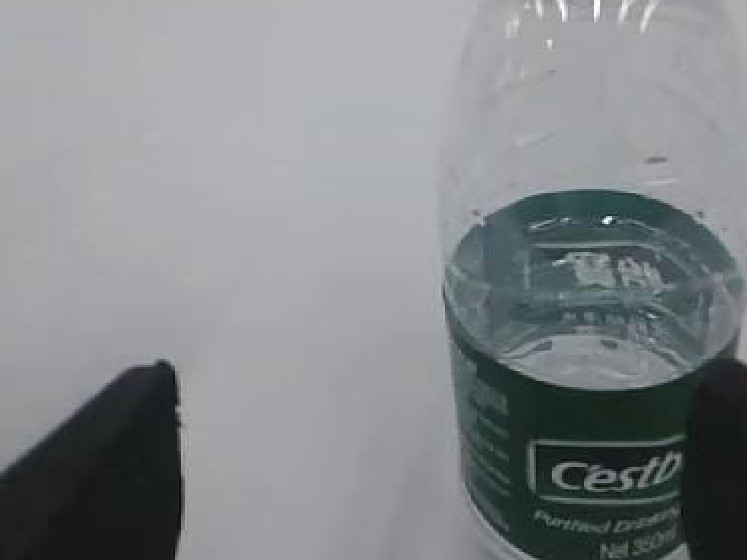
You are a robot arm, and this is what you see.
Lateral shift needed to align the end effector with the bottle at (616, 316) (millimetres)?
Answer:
34 millimetres to the right
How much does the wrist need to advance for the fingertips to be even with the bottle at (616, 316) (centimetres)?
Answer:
4.4 centimetres
